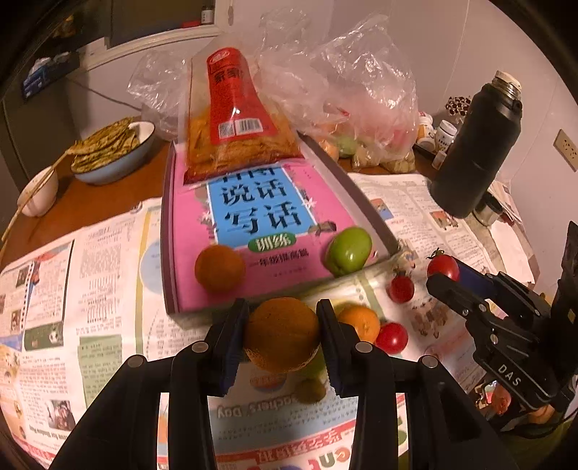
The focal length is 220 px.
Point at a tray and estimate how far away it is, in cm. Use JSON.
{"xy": [365, 203], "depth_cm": 25.2}
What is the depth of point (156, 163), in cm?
32.6
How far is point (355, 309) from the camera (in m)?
0.174
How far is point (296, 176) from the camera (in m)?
0.311
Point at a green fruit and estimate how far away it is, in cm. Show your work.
Location: (349, 250)
Edges: (333, 237), (363, 266)
Span in the image = √((363 - 333)² + (266 - 237)²) = 42 px
Physical span ≈ 3.8 cm
Distance from the camera = focal length × physical span / span in the image = 220 × 3.8 / 42 = 19.9 cm
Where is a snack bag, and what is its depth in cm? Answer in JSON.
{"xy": [237, 116], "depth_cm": 25.6}
